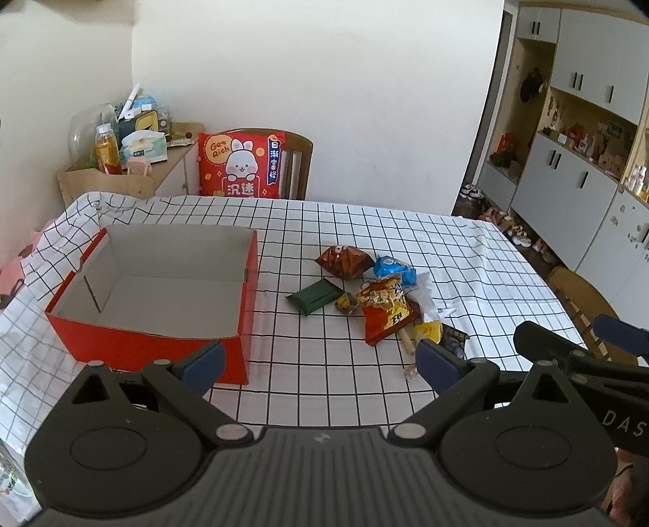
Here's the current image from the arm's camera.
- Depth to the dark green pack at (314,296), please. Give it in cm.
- 49.9 cm
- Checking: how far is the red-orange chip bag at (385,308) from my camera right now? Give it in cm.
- 43.5 cm
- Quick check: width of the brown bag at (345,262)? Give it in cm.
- 7.7 cm
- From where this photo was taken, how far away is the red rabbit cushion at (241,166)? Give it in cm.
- 113.5 cm
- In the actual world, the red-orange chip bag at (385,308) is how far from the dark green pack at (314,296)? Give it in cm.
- 12.3 cm
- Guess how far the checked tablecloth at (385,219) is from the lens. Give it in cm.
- 74.8 cm
